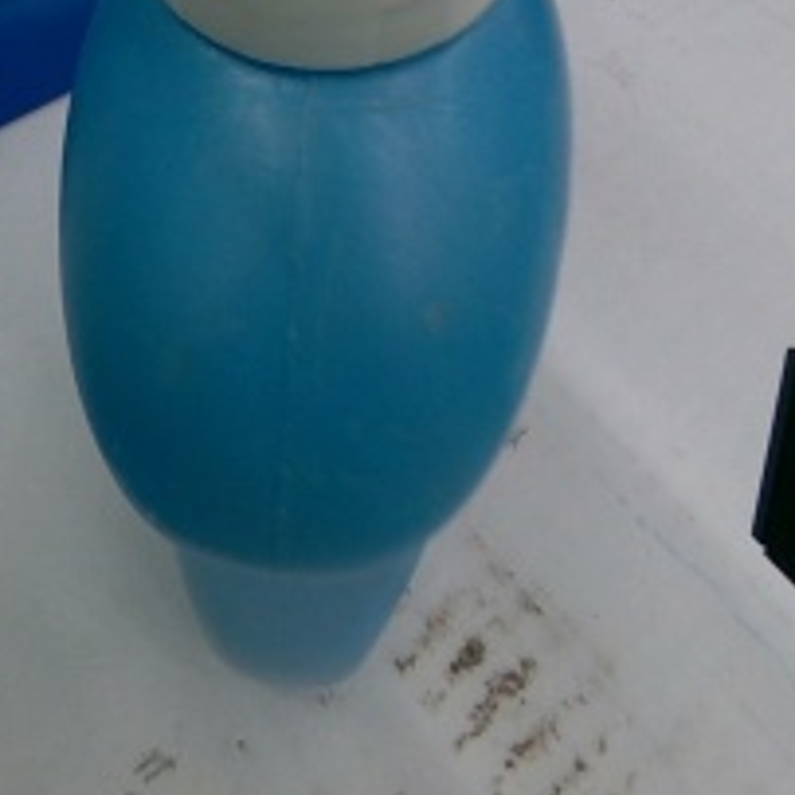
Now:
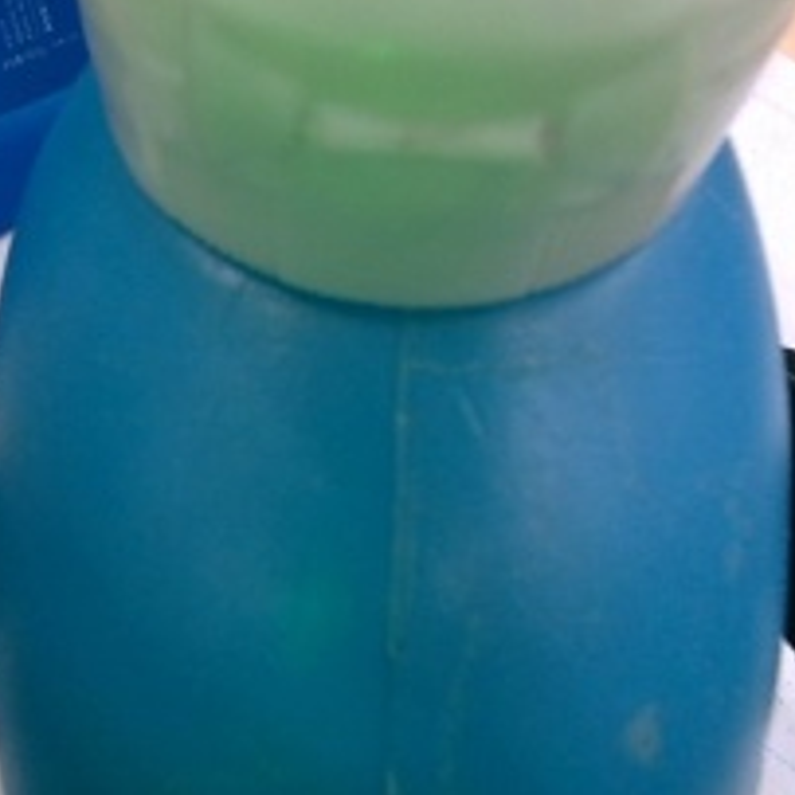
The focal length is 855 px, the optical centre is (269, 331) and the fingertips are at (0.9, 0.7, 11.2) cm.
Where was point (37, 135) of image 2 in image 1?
[82, 4]
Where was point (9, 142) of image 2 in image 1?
[49, 17]
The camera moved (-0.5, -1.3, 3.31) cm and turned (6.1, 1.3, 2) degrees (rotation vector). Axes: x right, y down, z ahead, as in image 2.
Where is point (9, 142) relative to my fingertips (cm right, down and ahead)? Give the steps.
Match in image 1: (49, 17)
Lens distortion: small, but the point shifts too little to triangulate reliably
Depth ≈ 23.9 cm
Right of the camera = (x − centre x) × depth / focal length = (9 − 269) × 23.9 / 855 = -7.3 cm
Down from the camera = (y − centre y) × depth / focal length = (142 − 331) × 23.9 / 855 = -5.3 cm
From the fingertips = (right, down, depth) − fingertips = (-7.3, -5.3, 23.9) − (0.9, 0.7, 11.2) = (-8.2, -6.0, 12.7) cm
Would closing now pinch that exact spot? no
